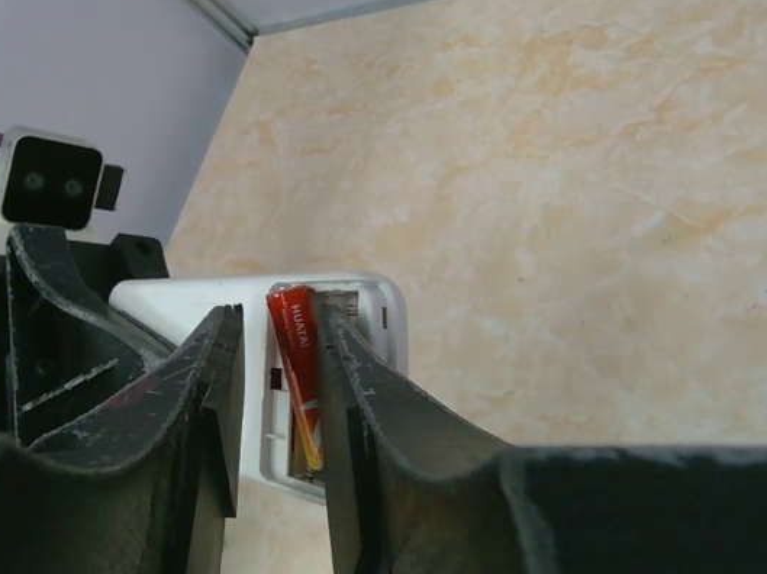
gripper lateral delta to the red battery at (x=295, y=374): 0.4 centimetres right
